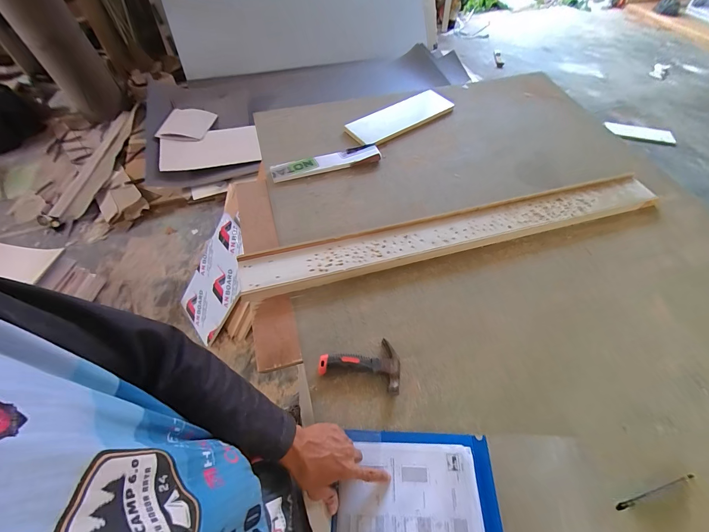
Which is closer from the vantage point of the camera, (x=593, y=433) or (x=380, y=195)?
(x=593, y=433)

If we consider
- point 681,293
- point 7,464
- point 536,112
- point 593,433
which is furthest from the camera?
point 536,112

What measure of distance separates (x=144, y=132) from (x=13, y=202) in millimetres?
854

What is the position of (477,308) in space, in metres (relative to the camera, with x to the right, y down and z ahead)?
(0.270, 0.094, 0.671)

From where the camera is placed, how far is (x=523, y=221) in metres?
0.81

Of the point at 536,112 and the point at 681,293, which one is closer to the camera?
the point at 681,293

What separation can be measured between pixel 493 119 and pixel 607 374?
2.843 ft

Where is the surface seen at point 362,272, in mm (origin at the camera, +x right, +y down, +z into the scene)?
(18, 16, 731)

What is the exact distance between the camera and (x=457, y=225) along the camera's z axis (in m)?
0.79

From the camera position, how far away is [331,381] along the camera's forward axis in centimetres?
59.8

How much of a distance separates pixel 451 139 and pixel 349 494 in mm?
925

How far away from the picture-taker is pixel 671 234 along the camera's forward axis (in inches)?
31.52

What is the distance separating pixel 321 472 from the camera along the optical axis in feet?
1.45

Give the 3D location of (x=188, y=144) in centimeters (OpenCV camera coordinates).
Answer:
(-108.0, -78.9, 199.9)

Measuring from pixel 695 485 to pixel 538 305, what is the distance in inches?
14.24

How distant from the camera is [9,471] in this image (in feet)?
0.57

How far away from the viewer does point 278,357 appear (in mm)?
617

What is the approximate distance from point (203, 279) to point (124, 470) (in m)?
1.31

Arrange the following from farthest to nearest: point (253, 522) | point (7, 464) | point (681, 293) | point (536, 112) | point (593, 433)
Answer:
point (536, 112)
point (681, 293)
point (593, 433)
point (253, 522)
point (7, 464)

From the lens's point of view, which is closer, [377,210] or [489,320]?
[489,320]

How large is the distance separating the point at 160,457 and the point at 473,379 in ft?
1.71

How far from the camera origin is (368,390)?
0.59 metres

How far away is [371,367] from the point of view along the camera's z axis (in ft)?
1.94
